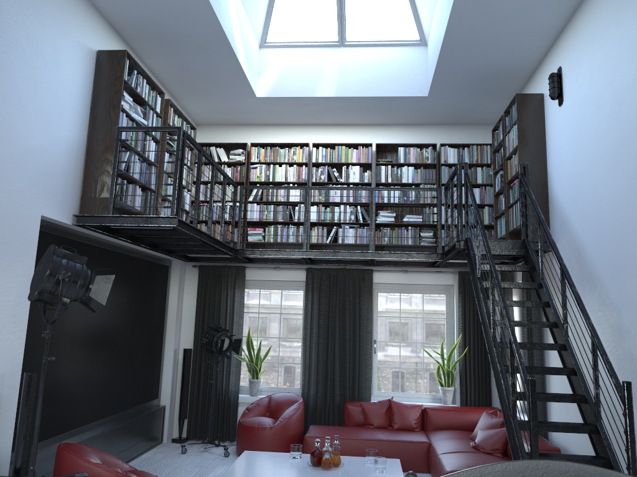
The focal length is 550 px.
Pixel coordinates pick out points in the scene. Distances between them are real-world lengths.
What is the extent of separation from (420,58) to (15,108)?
16.0ft

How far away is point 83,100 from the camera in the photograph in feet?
16.6

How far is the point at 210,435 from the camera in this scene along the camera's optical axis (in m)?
7.39

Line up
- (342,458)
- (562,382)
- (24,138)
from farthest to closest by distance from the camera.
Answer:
1. (342,458)
2. (562,382)
3. (24,138)

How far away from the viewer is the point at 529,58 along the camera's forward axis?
597 centimetres

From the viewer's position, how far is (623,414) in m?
3.37

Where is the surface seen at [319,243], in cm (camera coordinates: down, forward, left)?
(37, 759, -1)

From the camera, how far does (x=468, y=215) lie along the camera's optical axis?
18.6 ft

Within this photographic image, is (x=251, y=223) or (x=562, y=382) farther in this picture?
(x=251, y=223)

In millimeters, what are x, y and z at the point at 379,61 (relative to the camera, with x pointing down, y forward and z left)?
(-2024, 7205, -801)

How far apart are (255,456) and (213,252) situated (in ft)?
8.27

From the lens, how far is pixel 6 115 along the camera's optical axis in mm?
3992

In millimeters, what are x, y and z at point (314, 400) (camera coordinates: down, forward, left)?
(2472, 7399, 54)

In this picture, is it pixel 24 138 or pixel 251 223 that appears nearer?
pixel 24 138

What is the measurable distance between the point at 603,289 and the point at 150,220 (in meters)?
3.82

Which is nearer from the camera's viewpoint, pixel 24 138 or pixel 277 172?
pixel 24 138

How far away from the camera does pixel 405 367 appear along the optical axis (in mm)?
7583

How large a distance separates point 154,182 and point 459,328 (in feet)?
14.4

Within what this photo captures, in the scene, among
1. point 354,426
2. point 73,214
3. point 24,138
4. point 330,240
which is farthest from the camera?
point 330,240

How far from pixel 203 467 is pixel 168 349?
1.86 metres

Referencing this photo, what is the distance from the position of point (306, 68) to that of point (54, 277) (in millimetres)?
4732

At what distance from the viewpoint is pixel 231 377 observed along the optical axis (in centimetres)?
757

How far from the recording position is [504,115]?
6494mm
